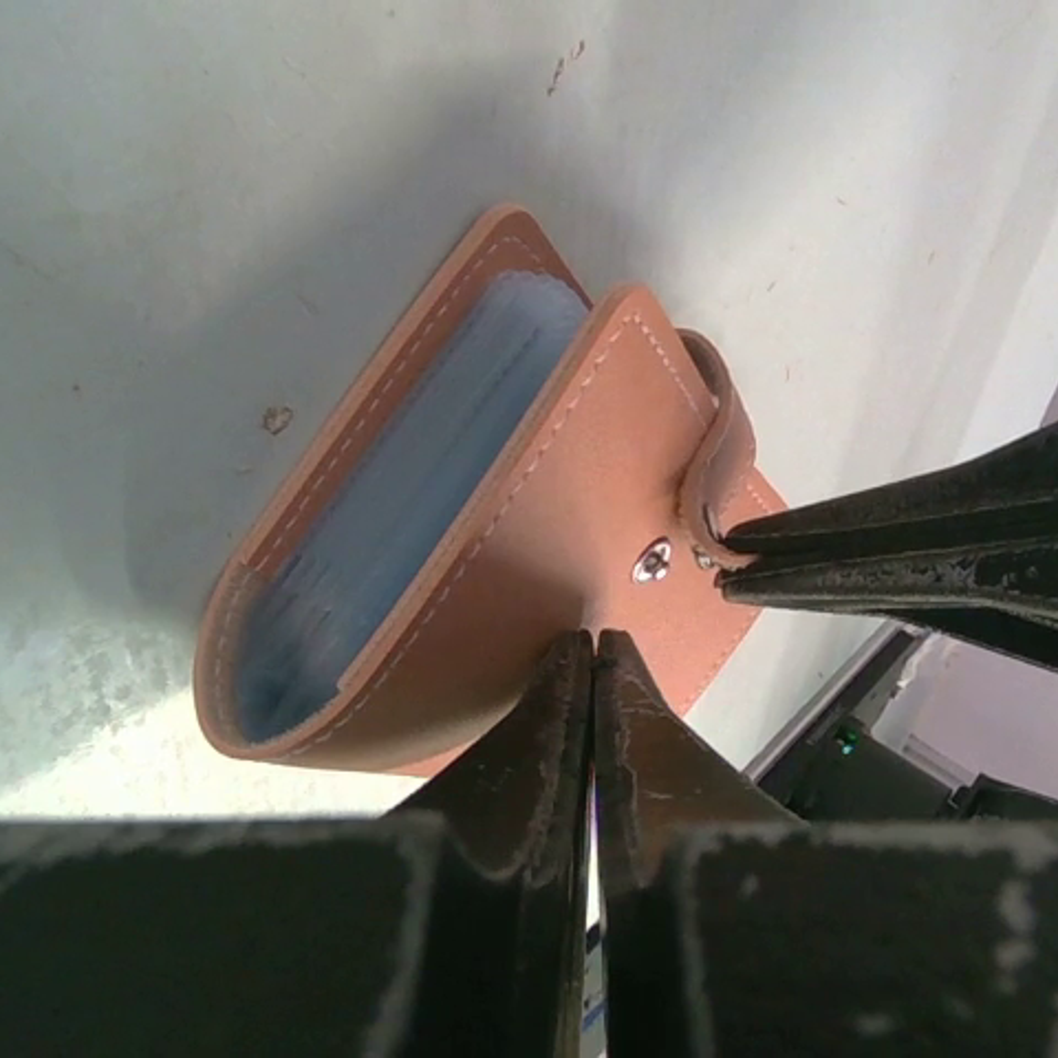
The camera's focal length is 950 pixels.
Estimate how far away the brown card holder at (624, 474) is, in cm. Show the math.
True size ≈ 6.7 cm
Opposite edges: (366, 767), (675, 329)
Apparent size = sqrt((675 - 366)^2 + (767 - 329)^2) = 536 px
Depth = focal length * true size / apparent size = 950 * 6.7 / 536 = 11.9 cm
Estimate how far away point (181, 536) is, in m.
0.110
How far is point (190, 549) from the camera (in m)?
0.113
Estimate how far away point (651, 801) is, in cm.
8.0
